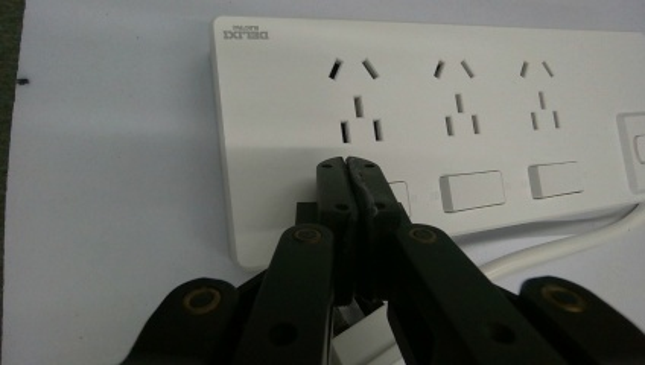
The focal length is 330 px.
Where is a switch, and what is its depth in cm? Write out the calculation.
Position in the image: (470, 190)
Edges: (469, 173), (475, 208)
Span in the image = √((475 − 469)² + (208 − 173)²) = 36 px
True span ≈ 1.4 cm
Distance from the camera = focal length × true span ÷ span in the image = 330 × 1.4 ÷ 36 = 12.8 cm
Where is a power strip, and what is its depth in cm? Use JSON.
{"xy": [493, 113], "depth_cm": 13.7}
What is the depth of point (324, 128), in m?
0.117
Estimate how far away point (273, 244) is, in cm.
10.9
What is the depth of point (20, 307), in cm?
10.8
